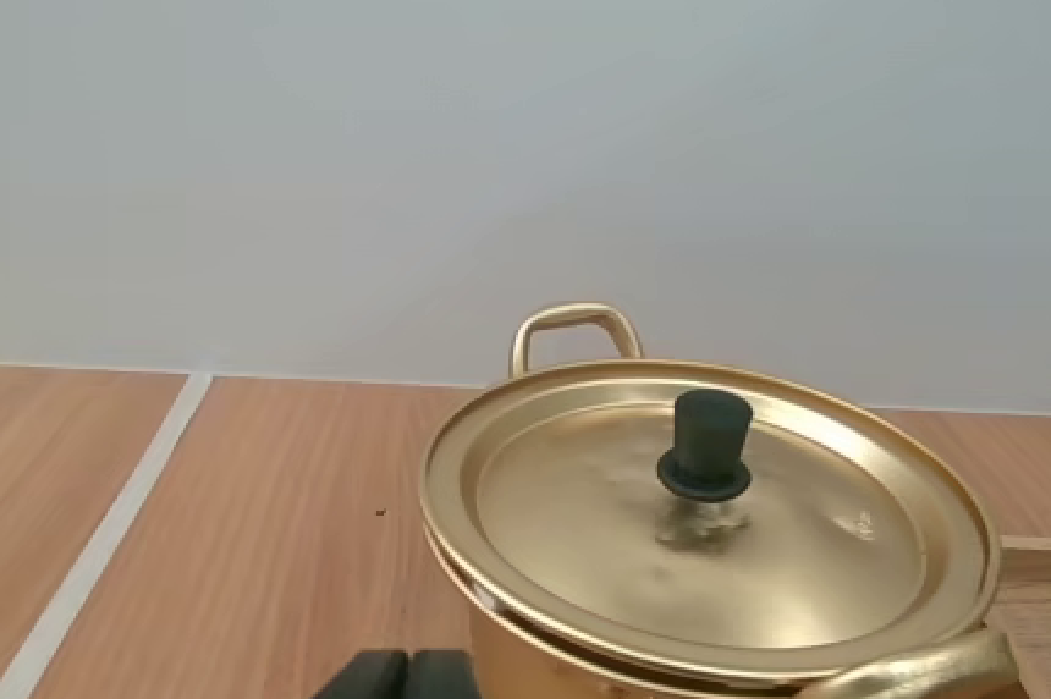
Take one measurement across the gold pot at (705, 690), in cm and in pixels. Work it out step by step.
Real size ≈ 15.9 cm
Edges: (418, 479), (970, 698)
Apparent size = √((970 − 418)² + (698 − 479)²) = 594 px
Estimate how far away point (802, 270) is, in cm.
46.7
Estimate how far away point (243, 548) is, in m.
0.38
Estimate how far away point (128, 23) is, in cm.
40.8
